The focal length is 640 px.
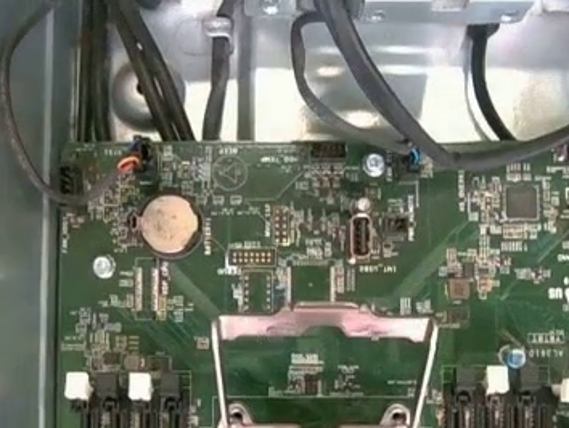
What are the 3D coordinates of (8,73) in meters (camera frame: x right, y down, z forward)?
(-0.081, -0.041, 0.192)

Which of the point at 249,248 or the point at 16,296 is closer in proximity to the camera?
the point at 16,296

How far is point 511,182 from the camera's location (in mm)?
225

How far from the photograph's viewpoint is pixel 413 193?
0.225 metres

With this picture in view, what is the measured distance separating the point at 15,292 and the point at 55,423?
0.051 m

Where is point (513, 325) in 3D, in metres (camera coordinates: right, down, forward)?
(0.079, 0.039, 0.217)

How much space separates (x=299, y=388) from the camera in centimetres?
21.5

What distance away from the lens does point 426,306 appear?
0.716 feet

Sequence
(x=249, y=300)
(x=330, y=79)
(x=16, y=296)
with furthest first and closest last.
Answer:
1. (x=330, y=79)
2. (x=249, y=300)
3. (x=16, y=296)

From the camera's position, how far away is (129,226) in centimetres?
22.1

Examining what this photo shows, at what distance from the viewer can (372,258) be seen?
221 millimetres

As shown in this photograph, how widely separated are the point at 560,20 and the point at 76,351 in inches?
8.53

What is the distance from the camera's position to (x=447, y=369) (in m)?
0.214

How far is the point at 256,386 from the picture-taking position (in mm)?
215

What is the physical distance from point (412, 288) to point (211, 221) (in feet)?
0.242

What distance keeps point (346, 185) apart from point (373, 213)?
0.53 inches

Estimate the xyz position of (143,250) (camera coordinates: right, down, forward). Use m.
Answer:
(-0.049, 0.013, 0.224)

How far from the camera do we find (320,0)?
16.5 cm

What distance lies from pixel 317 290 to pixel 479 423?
7.1 cm

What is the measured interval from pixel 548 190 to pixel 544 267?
2.7 cm

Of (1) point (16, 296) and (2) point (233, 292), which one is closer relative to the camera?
(1) point (16, 296)

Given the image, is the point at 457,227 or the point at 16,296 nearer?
the point at 16,296

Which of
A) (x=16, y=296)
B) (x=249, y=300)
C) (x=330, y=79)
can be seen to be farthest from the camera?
(x=330, y=79)
